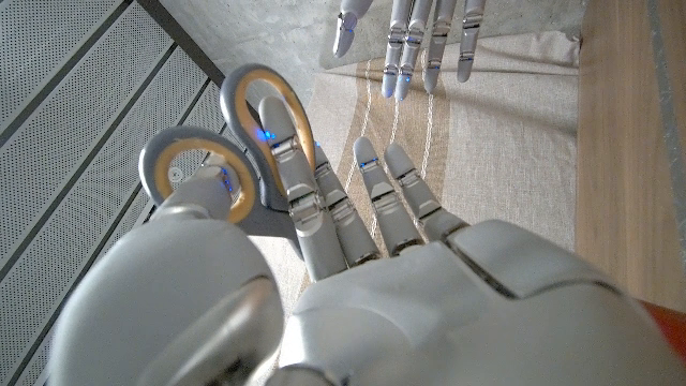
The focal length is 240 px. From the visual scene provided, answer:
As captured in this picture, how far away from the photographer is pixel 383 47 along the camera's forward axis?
0.90m

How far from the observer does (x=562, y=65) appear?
0.62 m

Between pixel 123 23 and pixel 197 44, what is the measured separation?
312 millimetres

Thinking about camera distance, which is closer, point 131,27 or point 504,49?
point 504,49

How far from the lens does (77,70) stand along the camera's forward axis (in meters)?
0.89

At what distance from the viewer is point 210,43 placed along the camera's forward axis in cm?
121.3

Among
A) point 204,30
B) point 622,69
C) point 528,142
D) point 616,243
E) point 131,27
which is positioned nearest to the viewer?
point 616,243

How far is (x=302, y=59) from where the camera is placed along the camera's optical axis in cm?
108.7

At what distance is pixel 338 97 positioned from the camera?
944 mm

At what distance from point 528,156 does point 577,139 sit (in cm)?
9.8

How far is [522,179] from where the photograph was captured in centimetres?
54.2

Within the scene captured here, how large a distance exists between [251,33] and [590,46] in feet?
3.77

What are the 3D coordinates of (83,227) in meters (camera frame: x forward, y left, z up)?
(0.942, 1.001, -0.106)

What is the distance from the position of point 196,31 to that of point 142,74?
0.33 meters

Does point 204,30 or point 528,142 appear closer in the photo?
point 528,142

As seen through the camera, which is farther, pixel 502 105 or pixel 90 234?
pixel 90 234

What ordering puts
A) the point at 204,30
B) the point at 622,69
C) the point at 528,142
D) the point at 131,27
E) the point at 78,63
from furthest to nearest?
the point at 204,30 → the point at 131,27 → the point at 78,63 → the point at 528,142 → the point at 622,69

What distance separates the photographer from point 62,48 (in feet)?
2.79

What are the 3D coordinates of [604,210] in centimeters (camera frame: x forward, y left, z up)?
(37.2, -41.5, -1.7)

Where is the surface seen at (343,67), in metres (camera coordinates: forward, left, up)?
(1.008, -0.027, 0.511)

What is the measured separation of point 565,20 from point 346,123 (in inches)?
25.30

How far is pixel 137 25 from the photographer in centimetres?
103.0

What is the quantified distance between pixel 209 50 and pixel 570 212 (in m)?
1.58
